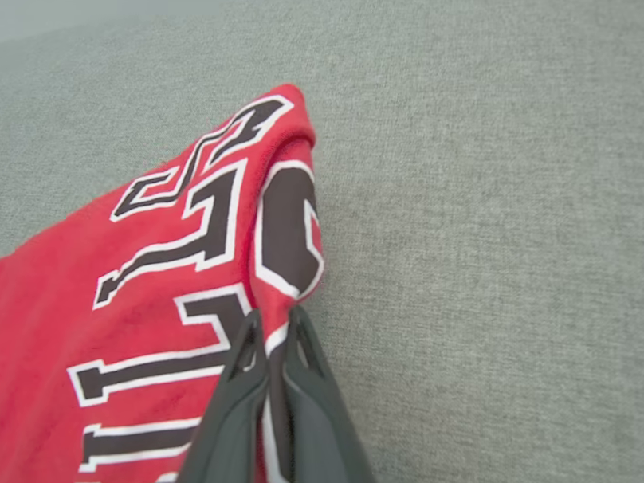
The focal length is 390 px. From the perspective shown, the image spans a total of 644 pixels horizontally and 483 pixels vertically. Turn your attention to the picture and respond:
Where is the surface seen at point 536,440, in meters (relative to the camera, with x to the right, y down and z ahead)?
(0.063, 0.059, 0.123)

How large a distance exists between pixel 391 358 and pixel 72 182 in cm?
20.3

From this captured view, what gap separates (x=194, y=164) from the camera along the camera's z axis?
0.371 ft

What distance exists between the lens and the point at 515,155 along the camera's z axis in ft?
0.55

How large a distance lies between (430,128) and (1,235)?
0.794ft

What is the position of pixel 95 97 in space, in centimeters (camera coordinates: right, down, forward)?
(-16.0, -10.2, 25.9)

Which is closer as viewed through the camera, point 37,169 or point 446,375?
point 446,375

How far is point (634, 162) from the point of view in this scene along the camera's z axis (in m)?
0.16

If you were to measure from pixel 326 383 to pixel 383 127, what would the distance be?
5.62 inches

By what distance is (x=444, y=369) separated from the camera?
0.440ft

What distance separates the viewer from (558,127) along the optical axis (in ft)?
0.57

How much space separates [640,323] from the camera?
0.13 metres

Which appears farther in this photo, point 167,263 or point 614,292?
point 614,292

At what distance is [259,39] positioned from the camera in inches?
10.08

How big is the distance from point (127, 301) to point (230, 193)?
42 mm

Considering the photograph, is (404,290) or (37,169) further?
(37,169)

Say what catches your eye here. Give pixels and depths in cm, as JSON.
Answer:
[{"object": "jersey", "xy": [78, 308], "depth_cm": 12.0}]

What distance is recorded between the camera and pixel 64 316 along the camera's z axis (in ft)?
0.40
